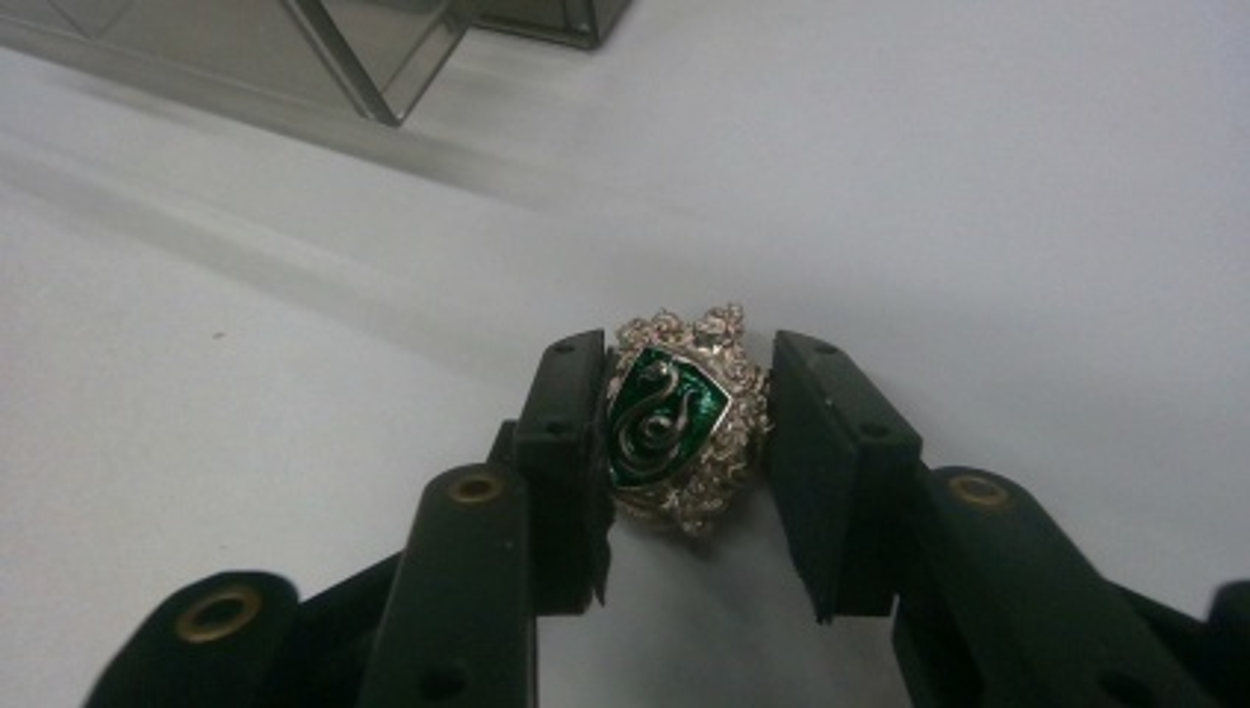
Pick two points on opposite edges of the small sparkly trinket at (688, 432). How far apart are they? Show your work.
Real size: about 3.4 cm
Edge pixels: (688, 325), (688, 532)
Size in pixels = 532 - 325 = 207 px
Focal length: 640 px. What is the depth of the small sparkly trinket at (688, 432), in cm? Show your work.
Distance = focal length * real size / size in pixels = 640 * 3.4 / 207 = 10.5 cm
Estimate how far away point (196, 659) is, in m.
0.049
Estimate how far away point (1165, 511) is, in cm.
10.1
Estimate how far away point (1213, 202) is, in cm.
12.5
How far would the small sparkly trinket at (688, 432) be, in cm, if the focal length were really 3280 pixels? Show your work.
Distance = focal length * real size / size in pixels = 3280 * 3.4 / 207 = 53.9 cm
